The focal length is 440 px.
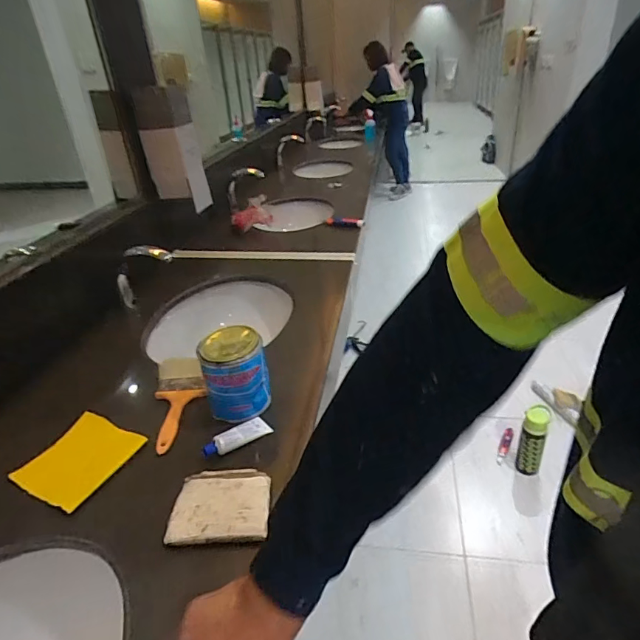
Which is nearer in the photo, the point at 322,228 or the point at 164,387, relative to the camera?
the point at 164,387

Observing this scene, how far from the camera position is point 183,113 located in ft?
4.32

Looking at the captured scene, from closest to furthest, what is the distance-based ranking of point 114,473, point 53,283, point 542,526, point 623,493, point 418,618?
point 623,493, point 114,473, point 53,283, point 418,618, point 542,526

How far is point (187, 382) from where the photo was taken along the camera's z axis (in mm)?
836

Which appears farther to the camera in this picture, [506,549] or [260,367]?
[506,549]

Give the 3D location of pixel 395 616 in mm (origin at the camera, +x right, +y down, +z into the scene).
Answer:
(216, 845, 1263)

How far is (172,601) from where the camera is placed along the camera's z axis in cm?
52.9

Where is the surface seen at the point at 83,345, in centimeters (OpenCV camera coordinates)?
(-55.0, 5.7, 104.3)

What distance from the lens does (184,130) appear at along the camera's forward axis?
1.23 metres

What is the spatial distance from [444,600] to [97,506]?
1.09 m

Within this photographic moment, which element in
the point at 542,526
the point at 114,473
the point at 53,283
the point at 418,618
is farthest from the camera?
the point at 542,526

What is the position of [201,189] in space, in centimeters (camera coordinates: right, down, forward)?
(-36.2, -40.2, 134.5)

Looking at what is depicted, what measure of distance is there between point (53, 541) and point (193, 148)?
1.06m

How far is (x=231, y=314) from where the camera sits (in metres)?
1.25

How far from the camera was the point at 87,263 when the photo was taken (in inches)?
41.43

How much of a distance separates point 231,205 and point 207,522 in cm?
134.7

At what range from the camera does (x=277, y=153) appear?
2.37 m

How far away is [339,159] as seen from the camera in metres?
2.67

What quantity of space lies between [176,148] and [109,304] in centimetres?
48.7

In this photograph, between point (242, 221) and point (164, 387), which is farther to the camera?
point (242, 221)

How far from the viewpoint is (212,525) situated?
579 millimetres

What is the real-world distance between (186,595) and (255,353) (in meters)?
0.33

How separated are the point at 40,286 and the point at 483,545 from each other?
151.8cm
